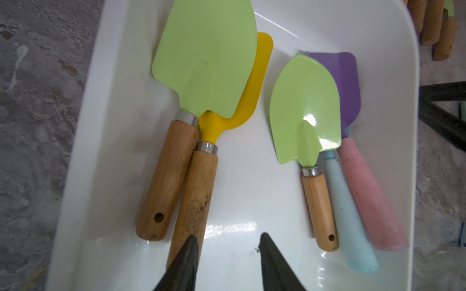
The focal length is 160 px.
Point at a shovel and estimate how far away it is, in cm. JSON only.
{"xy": [304, 99], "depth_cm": 16.0}
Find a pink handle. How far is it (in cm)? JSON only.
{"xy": [387, 237], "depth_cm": 14.0}
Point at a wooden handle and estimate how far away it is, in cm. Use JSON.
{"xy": [182, 134], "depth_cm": 11.8}
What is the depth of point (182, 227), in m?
0.111
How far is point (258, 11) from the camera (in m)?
0.167
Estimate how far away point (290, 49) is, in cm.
18.4
